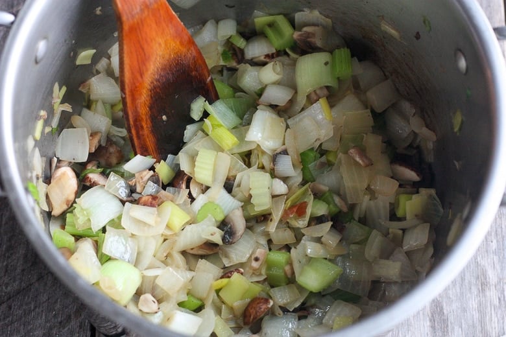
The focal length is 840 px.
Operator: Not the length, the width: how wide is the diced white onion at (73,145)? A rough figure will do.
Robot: 2 cm, roughly.
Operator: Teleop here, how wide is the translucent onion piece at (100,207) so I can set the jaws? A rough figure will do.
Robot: Best guess: 2 cm.
